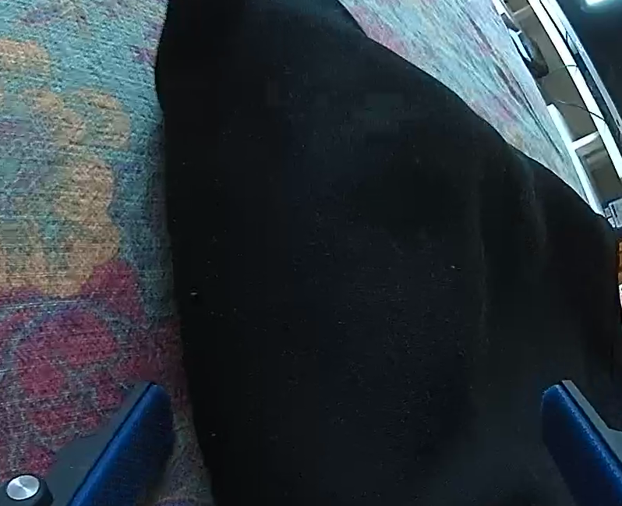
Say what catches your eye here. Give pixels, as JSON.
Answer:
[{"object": "black pants", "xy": [376, 294]}]

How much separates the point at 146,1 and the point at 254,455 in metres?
0.16

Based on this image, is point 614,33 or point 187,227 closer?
point 187,227

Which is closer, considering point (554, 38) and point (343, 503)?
point (343, 503)

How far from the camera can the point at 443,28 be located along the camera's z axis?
17.08 inches

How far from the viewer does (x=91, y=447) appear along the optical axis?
80 millimetres

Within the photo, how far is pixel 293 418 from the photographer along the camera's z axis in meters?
0.10

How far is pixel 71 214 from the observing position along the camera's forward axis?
0.11 meters

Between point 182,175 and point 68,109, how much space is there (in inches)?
1.60

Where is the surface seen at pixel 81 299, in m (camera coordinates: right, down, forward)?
(-0.055, 0.011, 0.104)

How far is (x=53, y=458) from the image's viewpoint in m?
0.09

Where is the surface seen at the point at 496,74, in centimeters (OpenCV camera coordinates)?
(22.9, -22.6, 53.6)

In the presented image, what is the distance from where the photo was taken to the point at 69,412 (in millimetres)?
92

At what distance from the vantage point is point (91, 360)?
10.0 centimetres

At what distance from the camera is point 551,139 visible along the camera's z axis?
639mm

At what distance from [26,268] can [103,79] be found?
0.212ft

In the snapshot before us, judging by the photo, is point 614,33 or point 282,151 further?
point 614,33

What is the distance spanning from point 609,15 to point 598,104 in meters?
0.43
